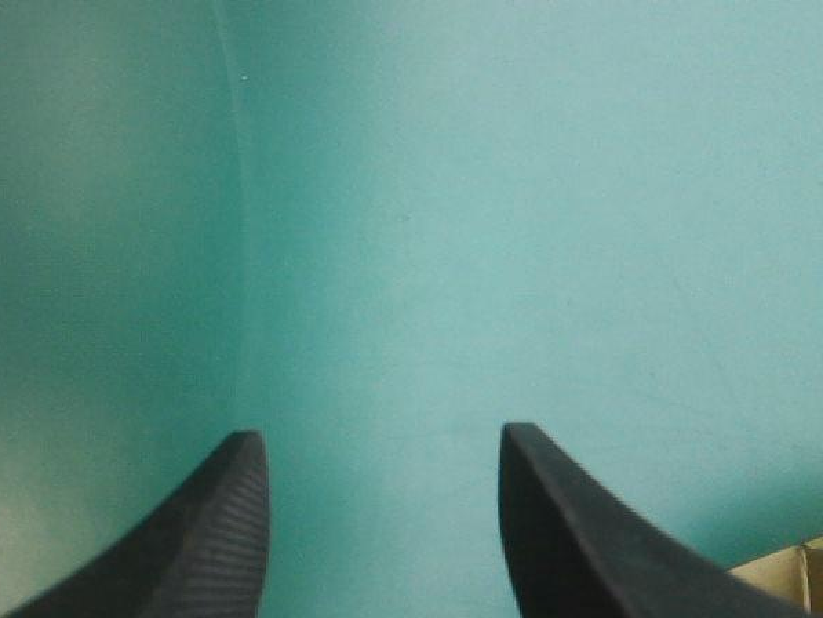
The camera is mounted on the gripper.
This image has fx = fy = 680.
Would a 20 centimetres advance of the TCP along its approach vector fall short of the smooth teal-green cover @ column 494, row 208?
Yes.
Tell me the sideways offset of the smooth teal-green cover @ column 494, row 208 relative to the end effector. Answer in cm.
right: 6.0
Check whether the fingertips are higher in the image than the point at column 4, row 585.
Yes.
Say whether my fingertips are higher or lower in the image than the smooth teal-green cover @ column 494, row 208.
Lower.
